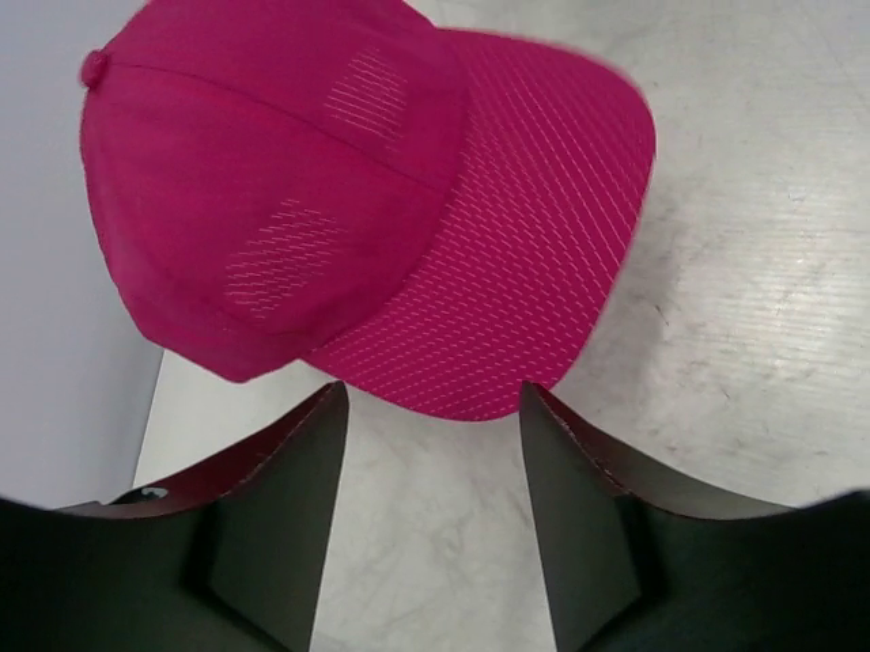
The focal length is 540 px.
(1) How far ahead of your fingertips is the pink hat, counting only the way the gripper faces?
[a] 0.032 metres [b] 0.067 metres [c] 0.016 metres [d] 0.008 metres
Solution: b
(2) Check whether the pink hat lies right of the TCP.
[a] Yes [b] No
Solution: b
